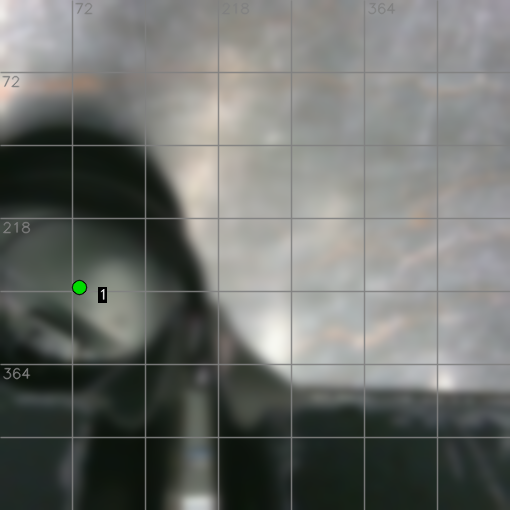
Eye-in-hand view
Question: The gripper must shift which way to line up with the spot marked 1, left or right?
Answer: Left.

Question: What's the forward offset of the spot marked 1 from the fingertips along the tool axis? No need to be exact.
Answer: Approximately 13 millimeters.

